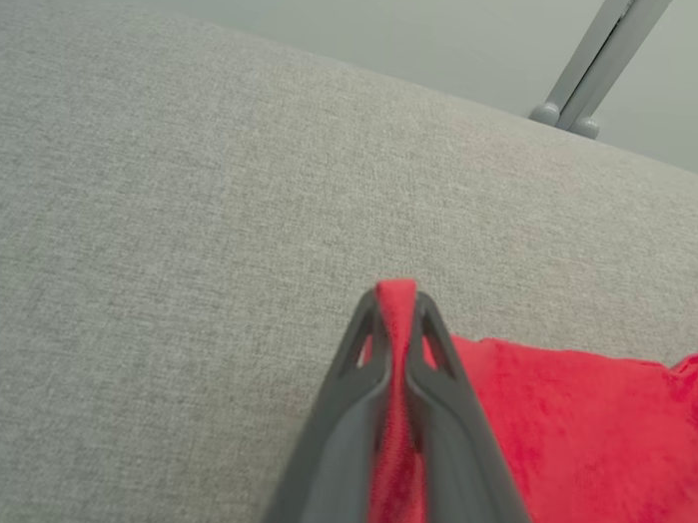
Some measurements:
- What is the Euclidean distance between pixel <685, 441> and pixel <677, 213>? Report lengths in mm.
- about 178 millimetres
- Is pixel <677, 213> more than 500 millimetres from where the picture was taken? (yes/no)
- no
- in the picture how much farther away pixel <635, 408> is than pixel <4, 494>
Report lengths in mm.
- about 48 millimetres
- From the camera's point of view, how much farther is pixel <613, 155> than pixel <685, 441>? Report lengths in mm.
- about 177 millimetres
- How far is pixel <44, 11> from me, looking through this camera? Report lengths in mm.
- about 264 millimetres
- Work out how far pixel <587, 456> is from the camera's viewpoint. Report lengths in mm.
- about 147 millimetres
- How far would I have to move to get from pixel <4, 494> to pixel <44, 11> in a straight line? Report lengths in mm.
- about 252 millimetres
